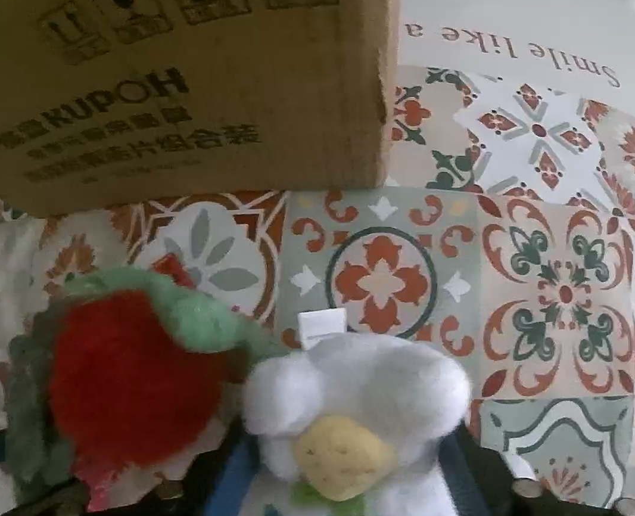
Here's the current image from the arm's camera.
Operator: Which lies at the greater depth: the light white plush at (364, 437) or the point at (336, 208)?
Robot: The point at (336, 208)
Operator: What distance separates the point at (362, 313) from the camera?
Robot: 0.159 m
Operator: How long would a straight line from the point at (336, 208) to the light white plush at (364, 437) be?
Robot: 0.114 m
Operator: What depth would a depth sensor at the camera report for the point at (131, 346)?
Robot: 0.106 m
Operator: Where along the depth axis is the point at (165, 330), counting from the camera?
Robot: 0.108 m
Operator: How far are the point at (193, 471) and the point at (230, 255) from each other?
Robot: 0.115 m
